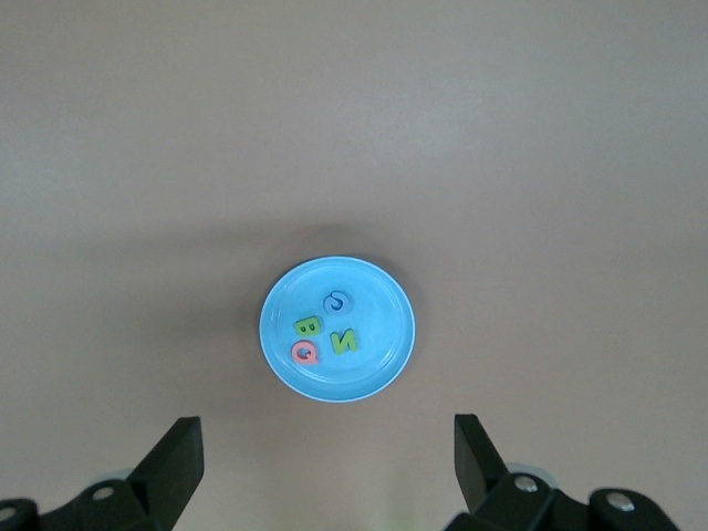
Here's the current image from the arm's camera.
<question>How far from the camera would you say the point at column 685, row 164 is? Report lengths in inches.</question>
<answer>Relative to the camera, the point at column 685, row 164 sits at a depth of 20.8 inches.</answer>
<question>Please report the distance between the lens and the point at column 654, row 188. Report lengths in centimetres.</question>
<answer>The range from the camera to the point at column 654, row 188 is 53.5 centimetres.</answer>
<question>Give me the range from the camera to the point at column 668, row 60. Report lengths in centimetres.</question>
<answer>From the viewpoint of this photo, the point at column 668, row 60 is 50.2 centimetres away.</answer>
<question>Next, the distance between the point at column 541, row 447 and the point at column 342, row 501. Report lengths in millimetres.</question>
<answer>distance from the point at column 541, row 447 to the point at column 342, row 501 is roughly 302 millimetres</answer>
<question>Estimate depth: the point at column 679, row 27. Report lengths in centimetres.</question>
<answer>The distance from the camera to the point at column 679, row 27 is 49.4 centimetres.</answer>
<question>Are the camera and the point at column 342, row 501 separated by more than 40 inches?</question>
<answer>No.</answer>
